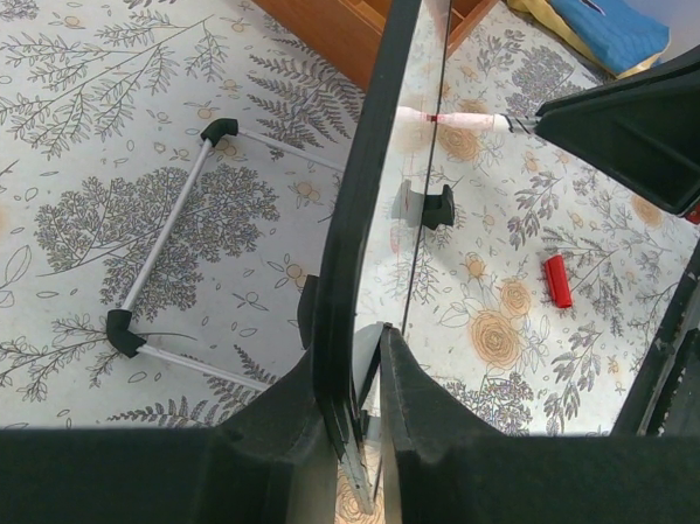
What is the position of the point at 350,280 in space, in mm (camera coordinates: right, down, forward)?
(0, 3, 81)

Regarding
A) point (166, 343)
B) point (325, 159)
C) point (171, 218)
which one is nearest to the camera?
point (166, 343)

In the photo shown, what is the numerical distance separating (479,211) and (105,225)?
0.258 m

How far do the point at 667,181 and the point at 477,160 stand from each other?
7.28 inches

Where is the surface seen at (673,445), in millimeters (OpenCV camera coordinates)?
(21, 12, 32)

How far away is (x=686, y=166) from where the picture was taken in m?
0.232

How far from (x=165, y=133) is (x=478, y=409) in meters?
0.256

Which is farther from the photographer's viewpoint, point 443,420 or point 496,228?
point 496,228

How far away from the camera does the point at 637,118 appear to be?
0.232 m

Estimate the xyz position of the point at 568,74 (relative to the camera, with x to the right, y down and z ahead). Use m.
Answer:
(0.233, -0.201, 0.529)

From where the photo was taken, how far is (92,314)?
24.9 cm

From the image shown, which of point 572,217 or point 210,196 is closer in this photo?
point 210,196

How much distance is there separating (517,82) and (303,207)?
0.285 metres

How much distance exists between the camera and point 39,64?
0.295 metres

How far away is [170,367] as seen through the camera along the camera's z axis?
25.2 centimetres

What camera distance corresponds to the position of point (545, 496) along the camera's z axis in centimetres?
3.0

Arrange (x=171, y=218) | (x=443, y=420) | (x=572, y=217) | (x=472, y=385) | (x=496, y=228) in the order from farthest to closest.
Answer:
(x=572, y=217)
(x=496, y=228)
(x=472, y=385)
(x=171, y=218)
(x=443, y=420)

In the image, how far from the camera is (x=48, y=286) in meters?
0.246

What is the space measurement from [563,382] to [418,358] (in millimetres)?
117

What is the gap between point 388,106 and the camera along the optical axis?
0.286 feet

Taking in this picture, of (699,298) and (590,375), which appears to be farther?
(699,298)

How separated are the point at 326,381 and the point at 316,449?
15 millimetres

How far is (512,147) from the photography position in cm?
43.6
